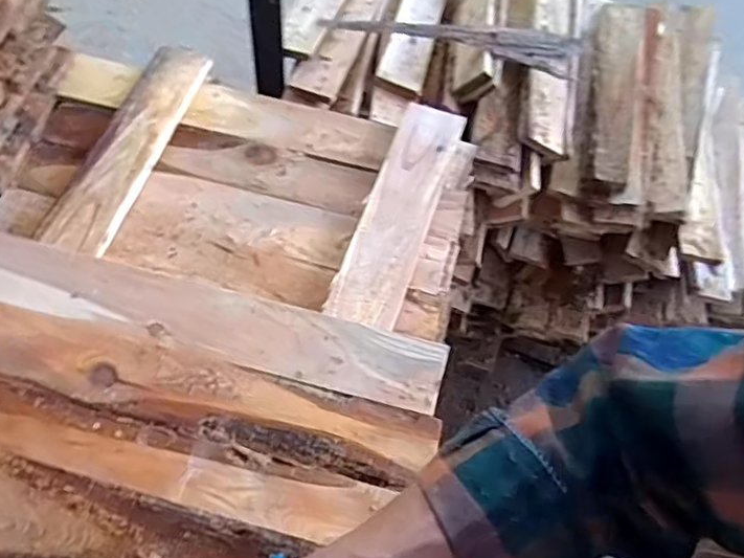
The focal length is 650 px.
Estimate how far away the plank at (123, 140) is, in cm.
75.6
